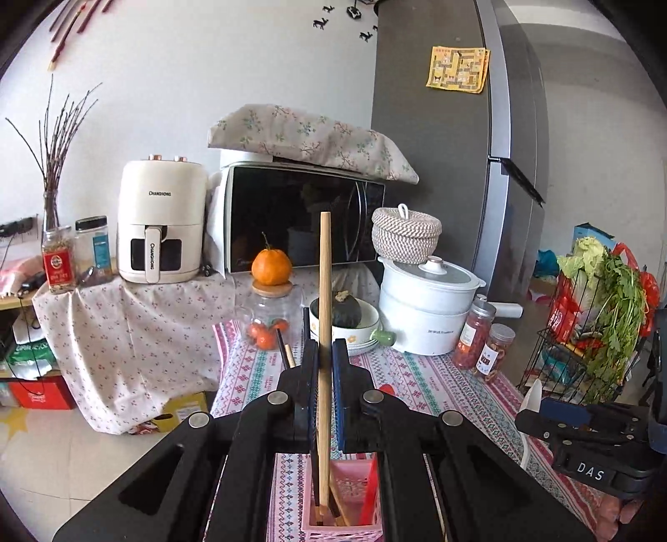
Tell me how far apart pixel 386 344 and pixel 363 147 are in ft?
1.657

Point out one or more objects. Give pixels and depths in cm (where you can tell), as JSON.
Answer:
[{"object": "wooden chopstick", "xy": [324, 292], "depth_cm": 14.0}, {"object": "microwave", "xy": [300, 217], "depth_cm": 62.2}, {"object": "pink utensil basket", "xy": [346, 525]}, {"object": "vegetable rack", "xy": [591, 317]}, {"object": "air fryer", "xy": [162, 226], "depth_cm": 48.3}]

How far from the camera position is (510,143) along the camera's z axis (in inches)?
20.26

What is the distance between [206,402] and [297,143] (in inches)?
27.73

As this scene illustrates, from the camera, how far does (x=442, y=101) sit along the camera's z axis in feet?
2.169

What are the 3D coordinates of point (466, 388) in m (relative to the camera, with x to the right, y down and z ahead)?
(0.285, 0.218, 0.431)

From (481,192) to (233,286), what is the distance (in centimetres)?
75.6

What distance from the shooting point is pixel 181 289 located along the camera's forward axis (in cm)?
54.8

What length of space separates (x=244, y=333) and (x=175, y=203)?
33.6 cm

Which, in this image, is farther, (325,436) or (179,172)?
(179,172)

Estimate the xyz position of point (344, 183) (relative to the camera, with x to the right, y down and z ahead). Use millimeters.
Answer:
(49, -263, 652)

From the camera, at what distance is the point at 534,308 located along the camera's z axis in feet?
6.235

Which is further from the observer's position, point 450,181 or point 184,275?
point 450,181

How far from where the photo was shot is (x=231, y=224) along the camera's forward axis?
52.5 centimetres

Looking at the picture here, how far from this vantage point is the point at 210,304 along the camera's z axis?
1.965 ft

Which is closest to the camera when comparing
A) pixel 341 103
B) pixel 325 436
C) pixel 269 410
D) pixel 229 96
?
pixel 269 410

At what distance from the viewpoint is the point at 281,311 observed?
517 mm

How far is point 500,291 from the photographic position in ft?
2.491
